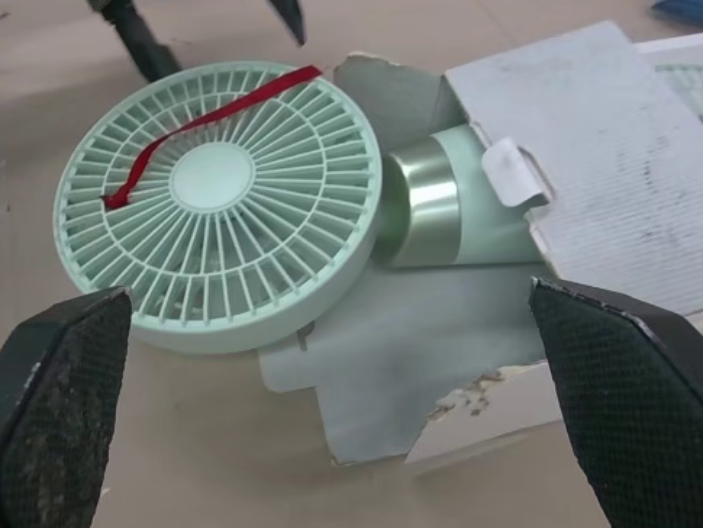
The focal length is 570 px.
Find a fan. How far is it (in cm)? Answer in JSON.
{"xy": [241, 238], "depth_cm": 21.2}
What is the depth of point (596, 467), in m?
0.080
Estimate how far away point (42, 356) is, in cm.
6.8
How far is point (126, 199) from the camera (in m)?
0.232
